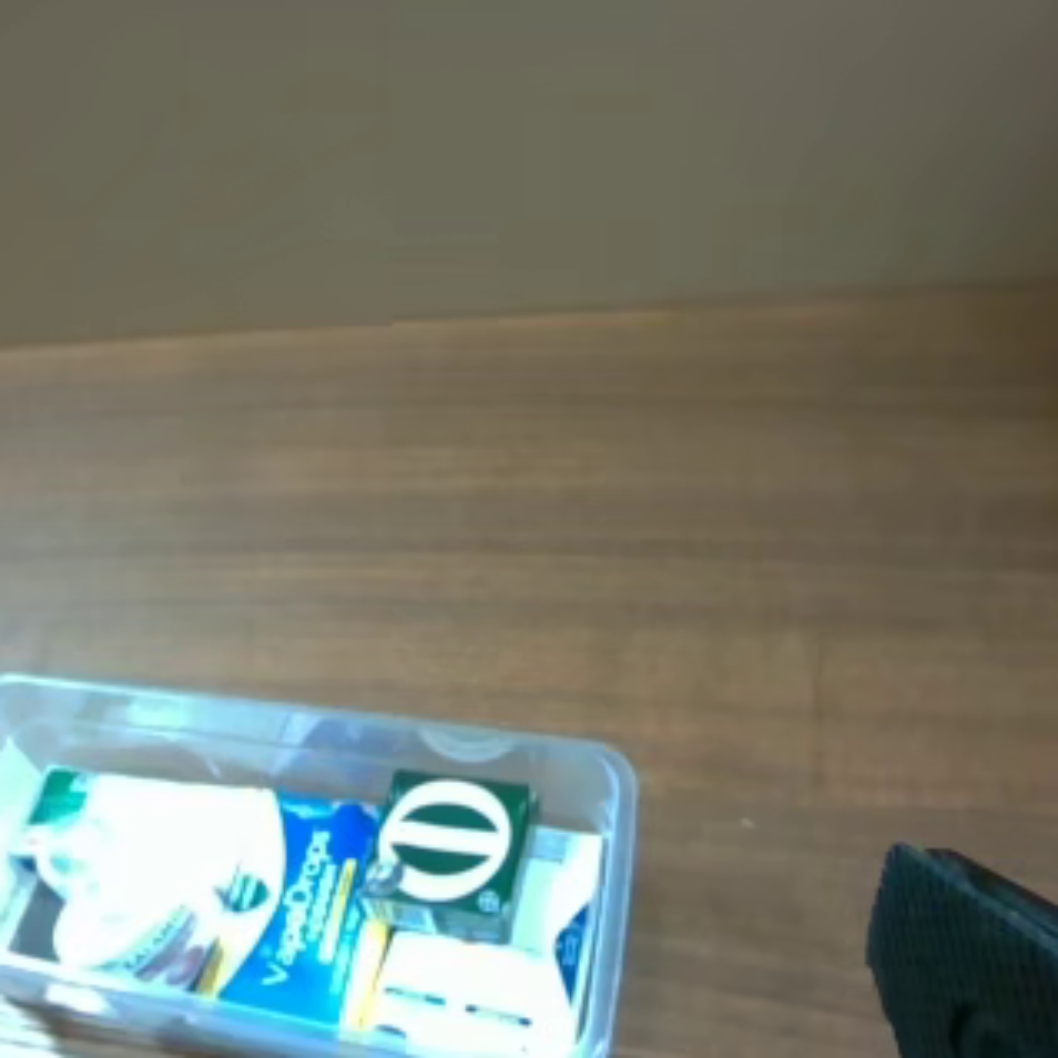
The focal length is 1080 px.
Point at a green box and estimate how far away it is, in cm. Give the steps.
Position in the image: (440, 886)
Endpoints: (431, 934), (467, 778)
Size in pixels = sqrt((467 - 431)^2 + (934 - 778)^2) = 160 px
Physical size ≈ 6.5 cm
Depth = focal length * physical size / size in pixels = 1080 * 6.5 / 160 = 43.9 cm
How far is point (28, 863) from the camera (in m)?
0.53
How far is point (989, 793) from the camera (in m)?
0.49
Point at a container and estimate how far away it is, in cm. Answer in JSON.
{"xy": [84, 726], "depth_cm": 53.6}
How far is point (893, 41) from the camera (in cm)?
62.0
